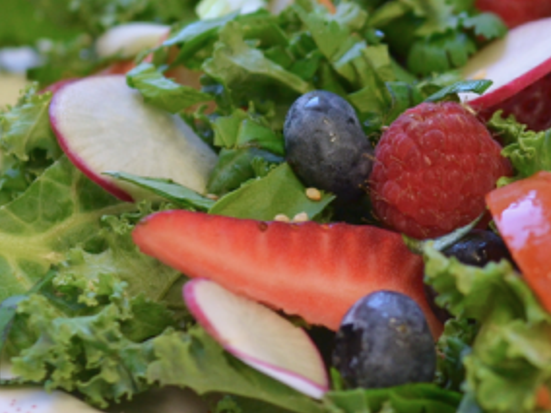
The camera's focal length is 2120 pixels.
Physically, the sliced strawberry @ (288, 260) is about 4 centimetres in length.
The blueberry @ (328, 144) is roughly 1 centimetre across.
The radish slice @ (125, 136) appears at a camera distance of 30 centimetres.
